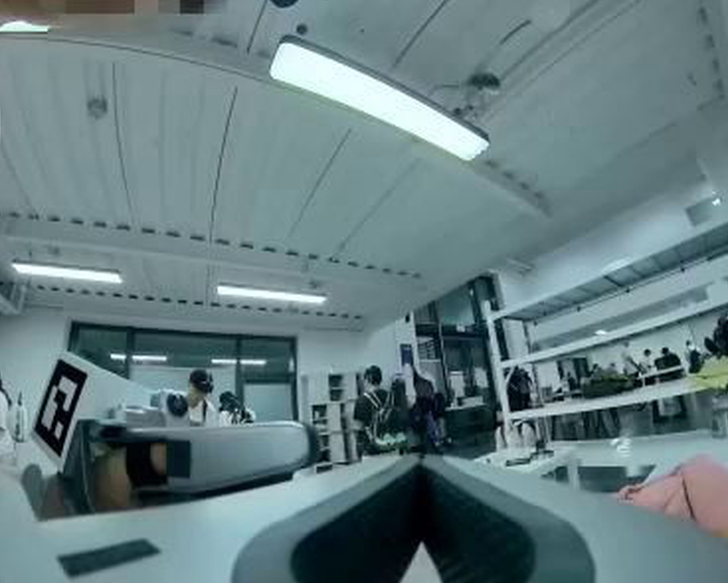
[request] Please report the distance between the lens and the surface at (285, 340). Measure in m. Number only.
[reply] 4.96
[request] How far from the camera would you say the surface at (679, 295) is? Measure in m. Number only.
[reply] 4.25
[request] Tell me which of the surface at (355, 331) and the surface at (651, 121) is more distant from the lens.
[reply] surface at (355, 331)
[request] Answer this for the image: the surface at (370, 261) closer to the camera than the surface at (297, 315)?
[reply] Yes.
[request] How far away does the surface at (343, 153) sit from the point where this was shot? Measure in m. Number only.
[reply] 1.99
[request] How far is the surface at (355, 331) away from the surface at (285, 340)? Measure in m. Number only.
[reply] 1.19
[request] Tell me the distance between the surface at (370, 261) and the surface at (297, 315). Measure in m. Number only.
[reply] 1.98
